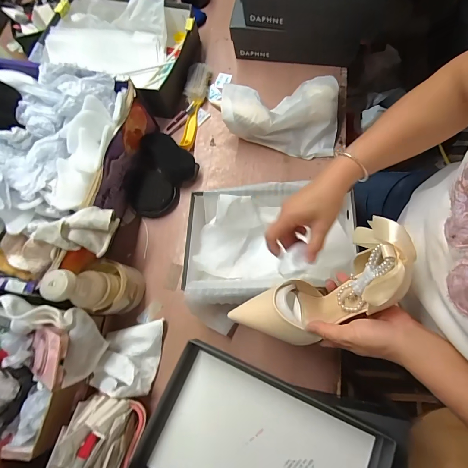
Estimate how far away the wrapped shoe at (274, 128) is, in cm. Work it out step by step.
Opposite edges: (220, 111), (337, 111)
Real span across the line of sight: about 26.0 cm
Span in the image = 337 - 220 = 117 px
Focal length: about 310 px
Distance = focal length * real span / span in the image = 310 * 26.0 / 117 = 68.9 cm
